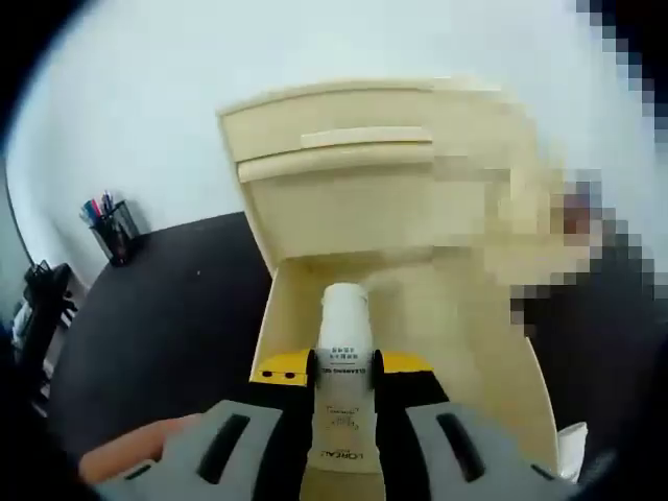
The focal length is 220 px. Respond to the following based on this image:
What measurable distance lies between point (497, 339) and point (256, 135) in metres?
0.193

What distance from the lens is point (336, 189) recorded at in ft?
0.314

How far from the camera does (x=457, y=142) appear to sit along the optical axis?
78 mm

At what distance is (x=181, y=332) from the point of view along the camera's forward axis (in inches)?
6.16

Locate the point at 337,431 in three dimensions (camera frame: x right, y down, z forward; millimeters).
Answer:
(0, 93, 87)

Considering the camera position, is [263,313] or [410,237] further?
[263,313]

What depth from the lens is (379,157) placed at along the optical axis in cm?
8.5

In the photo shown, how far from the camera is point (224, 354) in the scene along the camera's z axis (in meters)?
0.142

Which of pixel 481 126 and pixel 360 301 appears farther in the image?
pixel 360 301

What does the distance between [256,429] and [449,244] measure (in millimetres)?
127

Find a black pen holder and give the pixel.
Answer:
[113,230]

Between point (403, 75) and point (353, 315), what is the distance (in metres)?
0.288

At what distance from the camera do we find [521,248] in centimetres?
11.7

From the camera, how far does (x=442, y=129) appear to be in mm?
76

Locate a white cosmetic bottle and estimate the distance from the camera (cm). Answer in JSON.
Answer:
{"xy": [342, 355], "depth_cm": 10.3}

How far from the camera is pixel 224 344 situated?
0.148 metres

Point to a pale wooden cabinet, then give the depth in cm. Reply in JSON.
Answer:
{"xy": [344, 167], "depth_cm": 8.8}

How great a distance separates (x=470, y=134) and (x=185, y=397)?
0.784 ft

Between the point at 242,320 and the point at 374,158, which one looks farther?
the point at 242,320

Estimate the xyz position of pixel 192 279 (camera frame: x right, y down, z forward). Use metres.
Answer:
(-0.166, 0.032, 0.213)
